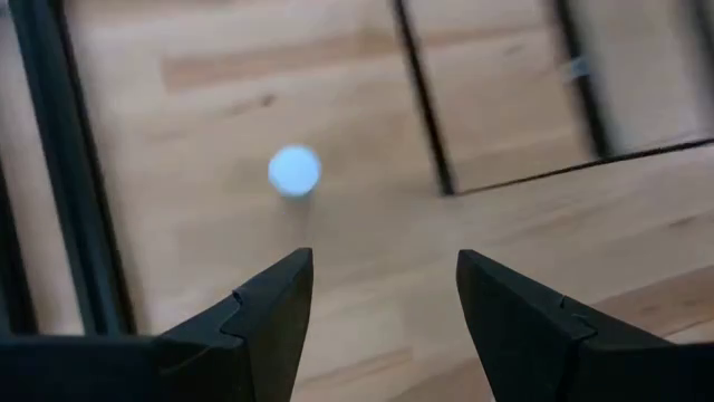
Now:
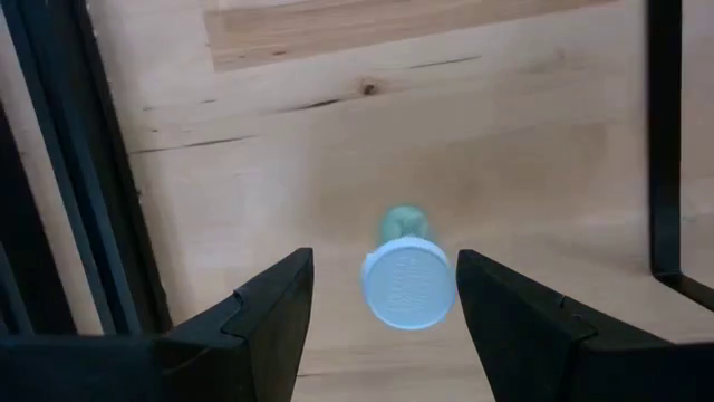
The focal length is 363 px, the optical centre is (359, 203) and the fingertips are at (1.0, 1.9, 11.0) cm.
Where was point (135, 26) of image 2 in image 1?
[109, 65]
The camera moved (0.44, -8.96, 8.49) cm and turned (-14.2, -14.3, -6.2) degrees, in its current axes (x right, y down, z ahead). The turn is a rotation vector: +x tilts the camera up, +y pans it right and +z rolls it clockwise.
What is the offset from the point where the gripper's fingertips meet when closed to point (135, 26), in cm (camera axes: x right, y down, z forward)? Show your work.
In image 1: (109, 65)
Lens distortion: small
With the camera's turn undone = (109, 65) rotated by (14.2, 14.3, 6.2) degrees = (222, -47)
Shift in x = 222 - 135 = 87 px
Pixels from centre = 222 - 359 = -137 px
Depth = (focal length * move right - pixels from centre * move ahead) / shift = (363 * 0.44 - (-137) * 8.49) / 87 = (159.72 - (-1163.13)) / 87 = 1322.85 / 87 = 15.2 cm
Right of the camera ≈ -9.5 cm
Down from the camera ≈ -7.6 cm
Offset = (right, down, depth) - fingertips = (-9.5, -7.6, 15.2) - (1.0, 1.9, 11.0) = (-10.5, -9.5, 4.2) cm
Between the fingers? no
